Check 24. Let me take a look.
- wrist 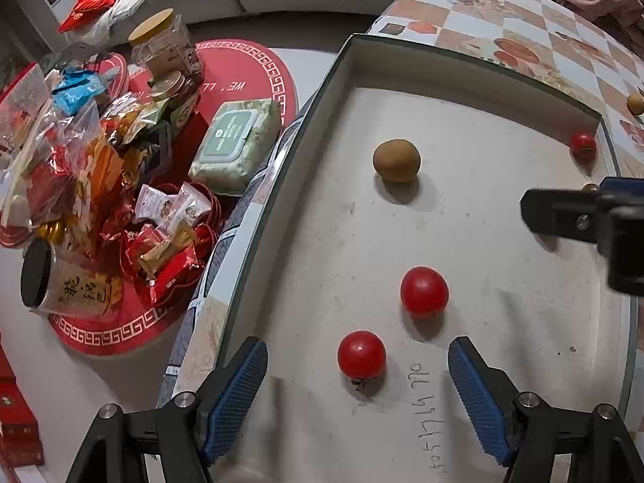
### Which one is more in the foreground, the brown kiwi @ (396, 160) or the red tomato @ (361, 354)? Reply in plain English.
Should be the red tomato.

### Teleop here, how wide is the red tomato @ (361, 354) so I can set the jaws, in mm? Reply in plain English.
That'd be about 21 millimetres.

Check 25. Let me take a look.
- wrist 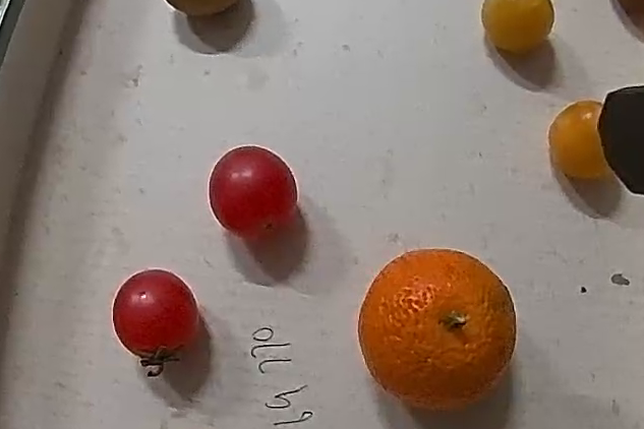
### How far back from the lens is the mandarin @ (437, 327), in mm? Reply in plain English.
Depth: 132 millimetres.

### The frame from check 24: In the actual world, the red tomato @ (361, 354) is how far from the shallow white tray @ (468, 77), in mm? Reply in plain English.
Looks like 202 millimetres.

